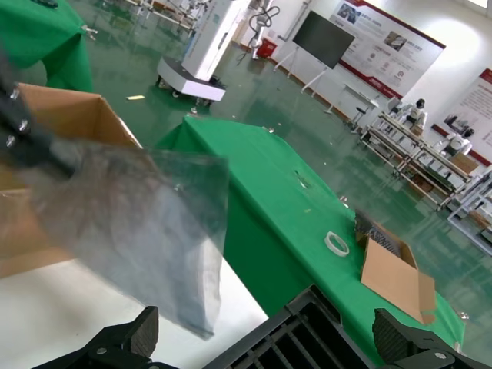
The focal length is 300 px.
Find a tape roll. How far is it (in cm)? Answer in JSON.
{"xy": [336, 242], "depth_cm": 102.1}
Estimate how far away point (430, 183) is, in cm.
558.4
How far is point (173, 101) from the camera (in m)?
3.026
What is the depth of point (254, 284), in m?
0.954
